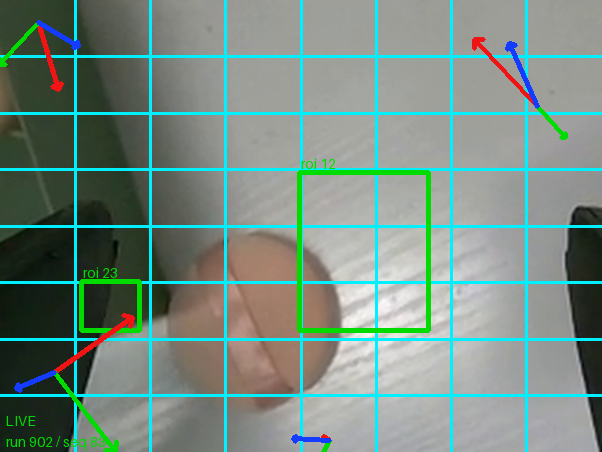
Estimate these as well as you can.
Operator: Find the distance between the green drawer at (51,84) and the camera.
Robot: About 12.3 inches.
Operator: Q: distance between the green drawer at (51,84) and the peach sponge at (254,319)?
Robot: About 4.2 inches.
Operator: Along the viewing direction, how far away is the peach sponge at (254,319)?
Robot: About 12.4 inches.
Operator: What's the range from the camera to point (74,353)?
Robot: About 5.4 inches.
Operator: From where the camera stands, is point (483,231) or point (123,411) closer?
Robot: Point (483,231).
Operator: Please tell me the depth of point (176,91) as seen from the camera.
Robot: About 13.3 inches.
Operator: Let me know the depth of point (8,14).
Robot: About 11.8 inches.
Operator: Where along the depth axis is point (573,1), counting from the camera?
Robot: About 11.2 inches.
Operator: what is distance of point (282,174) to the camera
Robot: About 12.7 inches.
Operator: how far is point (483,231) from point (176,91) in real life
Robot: About 4.9 inches.
